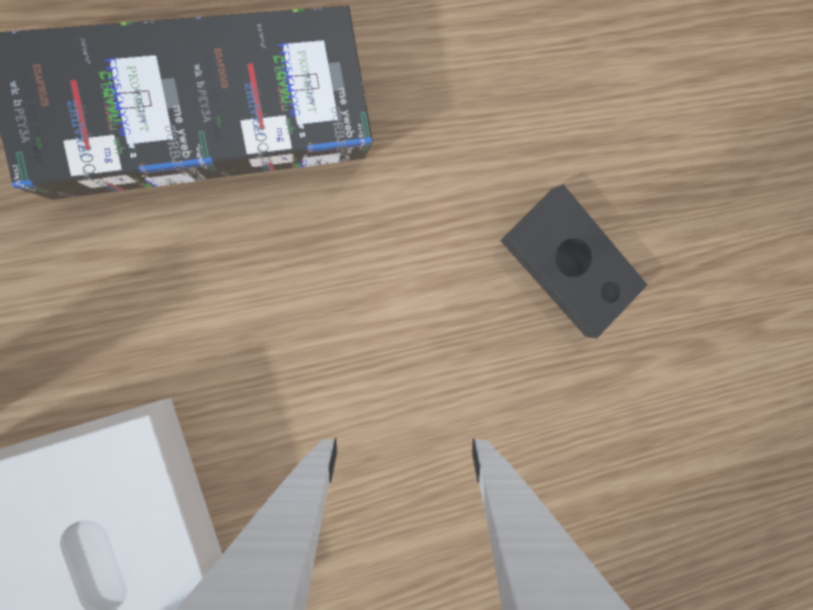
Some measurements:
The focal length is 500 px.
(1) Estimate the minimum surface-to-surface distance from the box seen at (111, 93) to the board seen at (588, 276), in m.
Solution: Approximately 0.080 m
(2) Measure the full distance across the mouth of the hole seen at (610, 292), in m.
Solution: Approximately 0.011 m
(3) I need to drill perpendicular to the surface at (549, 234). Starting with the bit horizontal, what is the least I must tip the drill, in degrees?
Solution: Approximately 90 degrees
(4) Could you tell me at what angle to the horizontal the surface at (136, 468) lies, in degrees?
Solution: Approximately 0 degrees
